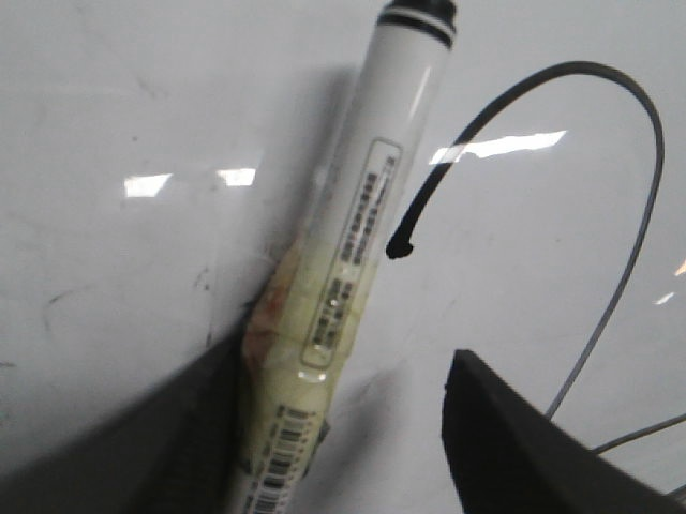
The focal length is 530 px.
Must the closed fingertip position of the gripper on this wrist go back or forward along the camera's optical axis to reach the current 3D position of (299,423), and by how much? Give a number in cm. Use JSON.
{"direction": "back", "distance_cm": 2.5}

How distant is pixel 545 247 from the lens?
0.139 metres

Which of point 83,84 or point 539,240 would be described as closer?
point 83,84

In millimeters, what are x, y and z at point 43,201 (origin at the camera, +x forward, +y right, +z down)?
(91, -51, -6)

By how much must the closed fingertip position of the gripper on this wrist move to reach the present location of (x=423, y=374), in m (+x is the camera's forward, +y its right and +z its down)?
(0.016, 0.020, 0.002)

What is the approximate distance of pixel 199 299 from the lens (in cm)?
10.5

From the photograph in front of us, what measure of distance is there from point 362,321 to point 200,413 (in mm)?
46

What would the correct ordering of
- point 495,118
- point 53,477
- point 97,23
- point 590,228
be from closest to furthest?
point 53,477
point 97,23
point 495,118
point 590,228

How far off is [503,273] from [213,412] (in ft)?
0.261

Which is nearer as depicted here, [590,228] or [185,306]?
[185,306]

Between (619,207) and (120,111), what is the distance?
0.127 metres

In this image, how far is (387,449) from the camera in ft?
0.434

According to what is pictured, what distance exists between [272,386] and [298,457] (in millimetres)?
14

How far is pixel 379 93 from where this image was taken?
8.5cm

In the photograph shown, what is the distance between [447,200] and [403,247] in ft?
0.050

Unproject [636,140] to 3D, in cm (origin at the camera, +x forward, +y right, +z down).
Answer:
(14.4, 7.9, -2.6)

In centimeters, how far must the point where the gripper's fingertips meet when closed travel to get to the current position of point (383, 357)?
1.4

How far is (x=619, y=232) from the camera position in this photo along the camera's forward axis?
0.489ft

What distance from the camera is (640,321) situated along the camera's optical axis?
0.529 feet

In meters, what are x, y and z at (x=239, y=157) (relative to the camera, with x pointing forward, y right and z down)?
(0.102, -0.020, -0.015)

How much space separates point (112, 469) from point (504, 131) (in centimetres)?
10.4

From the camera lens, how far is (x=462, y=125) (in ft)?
0.397

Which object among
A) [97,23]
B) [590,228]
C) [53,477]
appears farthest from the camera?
[590,228]

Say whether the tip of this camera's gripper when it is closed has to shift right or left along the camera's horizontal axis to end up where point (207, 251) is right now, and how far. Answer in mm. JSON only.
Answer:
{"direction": "left", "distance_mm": 26}

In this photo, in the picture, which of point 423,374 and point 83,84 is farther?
point 423,374

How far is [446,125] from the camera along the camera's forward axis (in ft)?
0.391

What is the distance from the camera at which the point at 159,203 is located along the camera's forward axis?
0.322 ft
